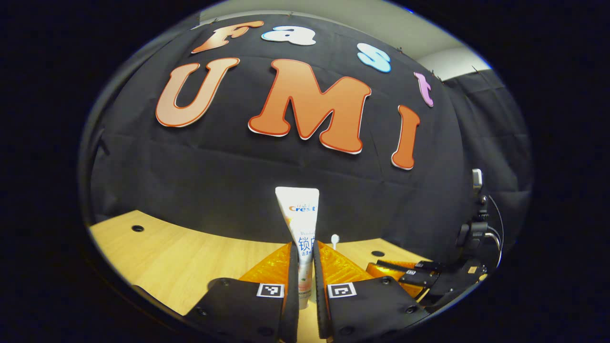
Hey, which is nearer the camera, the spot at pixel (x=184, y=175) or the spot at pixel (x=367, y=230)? the spot at pixel (x=184, y=175)
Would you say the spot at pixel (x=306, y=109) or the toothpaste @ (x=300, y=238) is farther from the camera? the spot at pixel (x=306, y=109)
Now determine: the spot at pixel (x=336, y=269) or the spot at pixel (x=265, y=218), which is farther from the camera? the spot at pixel (x=265, y=218)
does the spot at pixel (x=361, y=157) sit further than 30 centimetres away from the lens yes
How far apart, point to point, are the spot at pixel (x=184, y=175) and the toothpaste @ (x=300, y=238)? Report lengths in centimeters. 46 centimetres
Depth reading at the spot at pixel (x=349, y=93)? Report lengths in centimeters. 46 centimetres
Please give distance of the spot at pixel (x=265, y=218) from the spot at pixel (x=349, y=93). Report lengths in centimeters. 58 centimetres
